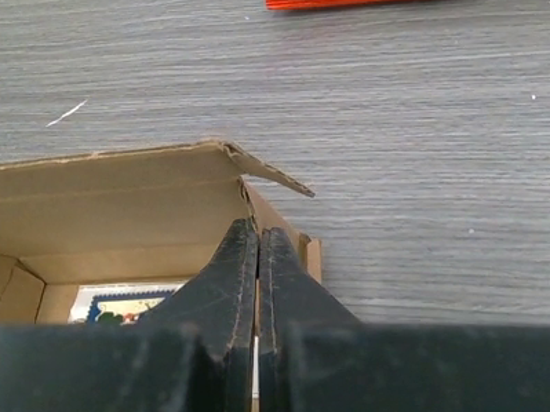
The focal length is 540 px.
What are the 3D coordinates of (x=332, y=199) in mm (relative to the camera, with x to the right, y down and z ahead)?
(25, -3, 234)

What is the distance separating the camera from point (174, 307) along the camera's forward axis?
0.090 m

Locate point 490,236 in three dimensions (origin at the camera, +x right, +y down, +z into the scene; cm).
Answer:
(8.4, 1.2, 21.2)

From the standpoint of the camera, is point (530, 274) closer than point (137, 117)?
Yes

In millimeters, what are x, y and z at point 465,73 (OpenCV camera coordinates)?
(88, -61, 247)

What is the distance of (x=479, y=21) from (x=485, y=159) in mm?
78

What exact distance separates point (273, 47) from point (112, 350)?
263mm

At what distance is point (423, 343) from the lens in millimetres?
35

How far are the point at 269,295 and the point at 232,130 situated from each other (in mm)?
176

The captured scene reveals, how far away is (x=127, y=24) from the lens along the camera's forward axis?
0.315 m

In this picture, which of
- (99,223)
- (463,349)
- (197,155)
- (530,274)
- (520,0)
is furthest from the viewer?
(520,0)

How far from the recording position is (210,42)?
29.3 cm

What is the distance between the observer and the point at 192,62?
0.289 metres

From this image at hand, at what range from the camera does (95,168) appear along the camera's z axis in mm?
126

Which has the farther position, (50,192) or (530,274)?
(530,274)

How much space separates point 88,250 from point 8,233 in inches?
1.21

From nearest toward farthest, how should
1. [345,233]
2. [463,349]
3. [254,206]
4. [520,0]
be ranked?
[463,349], [254,206], [345,233], [520,0]

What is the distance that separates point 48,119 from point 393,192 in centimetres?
19.2

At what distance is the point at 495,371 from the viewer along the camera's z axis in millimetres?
34

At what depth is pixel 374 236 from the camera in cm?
22.2

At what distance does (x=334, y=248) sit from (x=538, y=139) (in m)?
0.097

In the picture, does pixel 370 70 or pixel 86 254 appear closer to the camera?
pixel 86 254

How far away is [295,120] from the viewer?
0.257m
